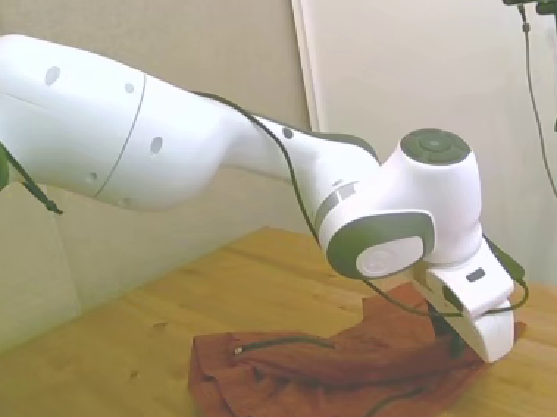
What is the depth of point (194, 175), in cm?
44.9
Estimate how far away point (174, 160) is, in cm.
43.2
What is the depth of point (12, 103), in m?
0.383
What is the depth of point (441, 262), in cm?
61.1
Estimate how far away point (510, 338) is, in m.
0.631
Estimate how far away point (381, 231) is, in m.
0.543
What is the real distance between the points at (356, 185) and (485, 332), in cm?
21.0
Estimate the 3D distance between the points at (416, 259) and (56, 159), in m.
0.333
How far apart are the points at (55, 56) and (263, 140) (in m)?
0.221
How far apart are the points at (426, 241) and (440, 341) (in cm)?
27.3
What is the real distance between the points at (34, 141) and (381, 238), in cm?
29.8
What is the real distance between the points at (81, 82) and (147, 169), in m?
0.075
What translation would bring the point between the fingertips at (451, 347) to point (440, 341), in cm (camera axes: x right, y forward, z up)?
-1.5, 0.2, 0.7
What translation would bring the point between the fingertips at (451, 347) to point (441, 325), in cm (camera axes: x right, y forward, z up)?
-1.6, -1.5, 3.4
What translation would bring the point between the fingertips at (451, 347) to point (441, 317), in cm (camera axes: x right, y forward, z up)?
-1.7, -2.4, 4.6
